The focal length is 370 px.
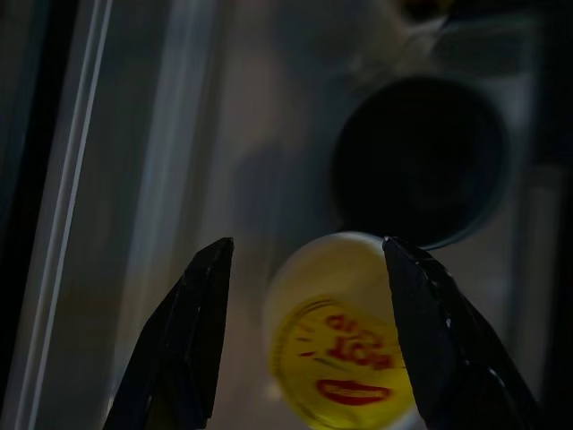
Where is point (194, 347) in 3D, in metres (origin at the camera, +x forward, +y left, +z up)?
(0.070, 0.018, -0.026)

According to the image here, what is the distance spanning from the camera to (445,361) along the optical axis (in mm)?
71

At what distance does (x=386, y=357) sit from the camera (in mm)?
150

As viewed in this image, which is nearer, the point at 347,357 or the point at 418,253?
the point at 418,253

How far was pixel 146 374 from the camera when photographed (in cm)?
6.4

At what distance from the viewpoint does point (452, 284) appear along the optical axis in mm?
81

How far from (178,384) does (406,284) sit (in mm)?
57

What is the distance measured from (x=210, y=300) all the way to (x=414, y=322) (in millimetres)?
48

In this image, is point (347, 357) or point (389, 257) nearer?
point (389, 257)

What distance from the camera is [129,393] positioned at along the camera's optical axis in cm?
6.2

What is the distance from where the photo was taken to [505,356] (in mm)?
66

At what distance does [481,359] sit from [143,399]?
60mm

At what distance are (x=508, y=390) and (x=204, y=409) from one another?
0.058 meters

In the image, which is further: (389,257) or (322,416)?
(322,416)

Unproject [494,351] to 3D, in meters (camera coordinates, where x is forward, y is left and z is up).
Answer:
(0.066, -0.038, -0.025)

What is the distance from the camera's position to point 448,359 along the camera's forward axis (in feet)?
0.229

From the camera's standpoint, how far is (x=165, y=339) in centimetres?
7.0

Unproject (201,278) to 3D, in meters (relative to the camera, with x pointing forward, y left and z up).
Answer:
(0.083, 0.020, -0.015)

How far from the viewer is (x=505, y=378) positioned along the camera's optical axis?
0.062m

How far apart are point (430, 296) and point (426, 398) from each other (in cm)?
2.2
